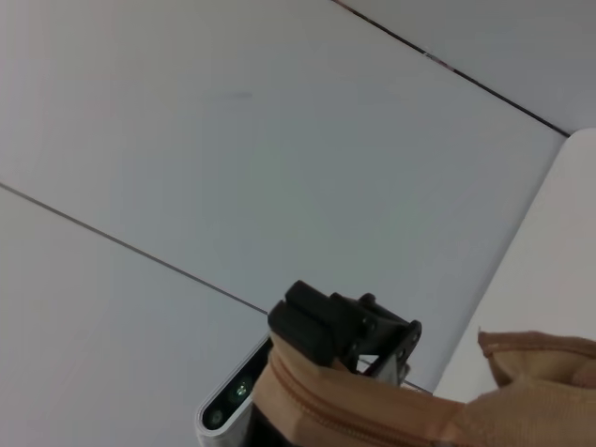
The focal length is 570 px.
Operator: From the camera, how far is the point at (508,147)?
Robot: Around 31.5 inches.
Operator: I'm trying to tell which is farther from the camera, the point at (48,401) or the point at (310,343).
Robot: The point at (48,401) is further.
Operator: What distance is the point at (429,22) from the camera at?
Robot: Close to 28.9 inches.
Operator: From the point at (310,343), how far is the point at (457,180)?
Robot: Best guess: 26.3 inches.
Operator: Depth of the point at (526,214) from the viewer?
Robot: Looks like 31.5 inches.
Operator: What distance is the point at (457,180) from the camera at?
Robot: 31.2 inches.
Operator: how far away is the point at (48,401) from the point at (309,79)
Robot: Best guess: 21.3 inches.
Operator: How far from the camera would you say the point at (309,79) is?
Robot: Looks like 30.3 inches.
